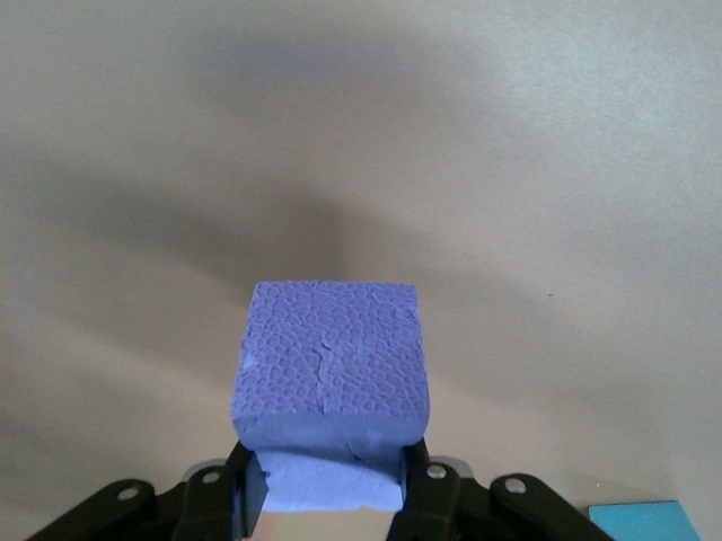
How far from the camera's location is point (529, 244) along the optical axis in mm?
232

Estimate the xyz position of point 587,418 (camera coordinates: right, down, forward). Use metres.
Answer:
(0.143, 0.094, 0.277)

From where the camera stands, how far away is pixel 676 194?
0.688ft

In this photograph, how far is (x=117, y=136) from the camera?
0.783ft

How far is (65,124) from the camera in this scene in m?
0.24

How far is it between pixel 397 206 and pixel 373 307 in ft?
0.30

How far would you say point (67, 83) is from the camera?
229 millimetres

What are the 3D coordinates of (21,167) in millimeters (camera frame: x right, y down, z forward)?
(-202, -62, 256)

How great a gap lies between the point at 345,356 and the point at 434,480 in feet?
0.15

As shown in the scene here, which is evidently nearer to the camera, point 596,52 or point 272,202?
point 596,52

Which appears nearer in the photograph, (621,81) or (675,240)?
(621,81)

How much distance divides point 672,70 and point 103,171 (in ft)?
0.96

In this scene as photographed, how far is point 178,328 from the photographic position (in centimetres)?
29.4

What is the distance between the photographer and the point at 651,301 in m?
0.24

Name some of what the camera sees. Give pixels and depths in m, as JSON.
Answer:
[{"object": "purple block", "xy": [333, 366], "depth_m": 0.136}, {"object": "light blue block", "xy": [637, 521], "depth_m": 0.292}]

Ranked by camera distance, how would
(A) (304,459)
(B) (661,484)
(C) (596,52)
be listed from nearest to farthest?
(A) (304,459) → (C) (596,52) → (B) (661,484)

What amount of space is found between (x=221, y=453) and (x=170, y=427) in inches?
1.75

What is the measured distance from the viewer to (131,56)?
21.8 cm
